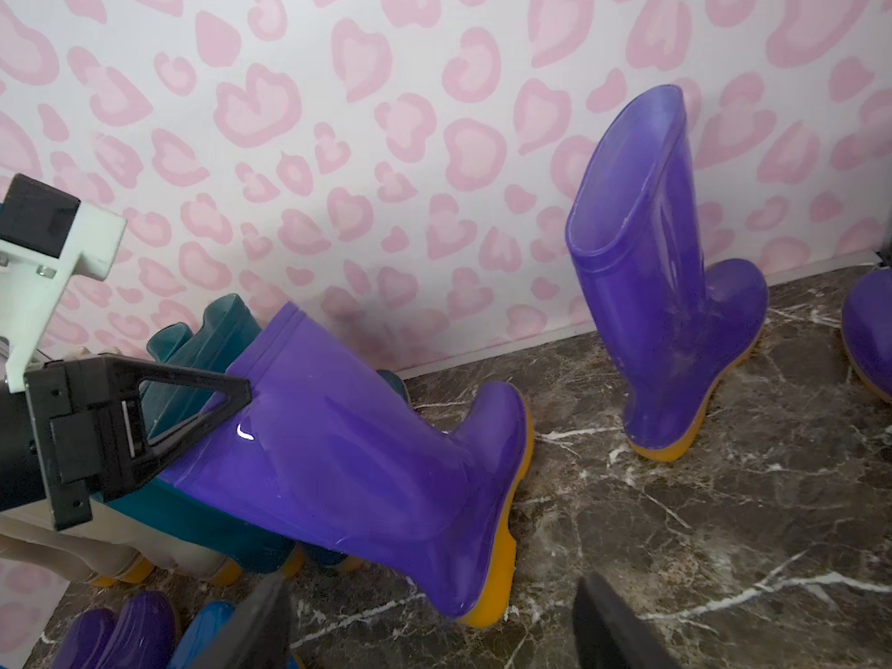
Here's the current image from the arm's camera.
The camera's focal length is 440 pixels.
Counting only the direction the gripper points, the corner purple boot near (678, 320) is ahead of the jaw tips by 25.3 cm.
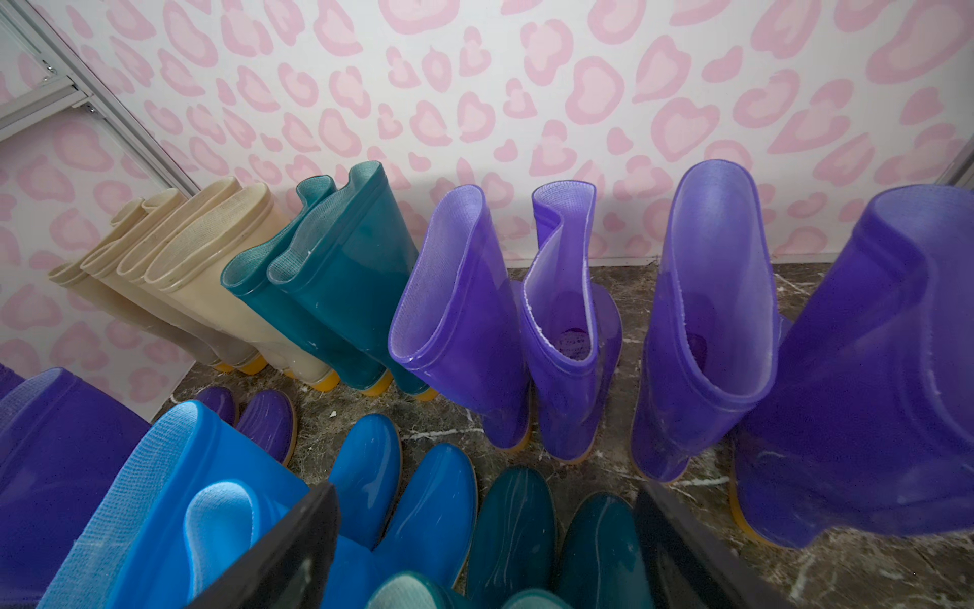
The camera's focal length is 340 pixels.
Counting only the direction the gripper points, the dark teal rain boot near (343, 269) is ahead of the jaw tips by 24.0 cm.
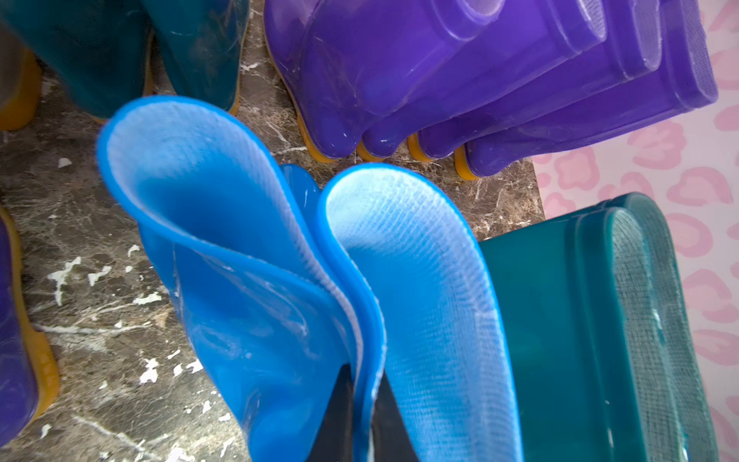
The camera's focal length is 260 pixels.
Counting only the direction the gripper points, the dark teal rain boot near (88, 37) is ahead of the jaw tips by 16.8 cm.
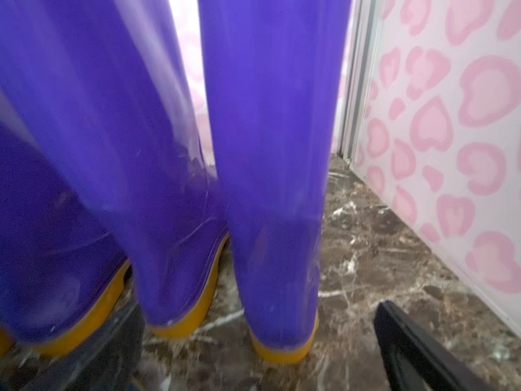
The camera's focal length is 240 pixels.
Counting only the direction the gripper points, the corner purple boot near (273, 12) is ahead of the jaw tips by 1.2 cm.
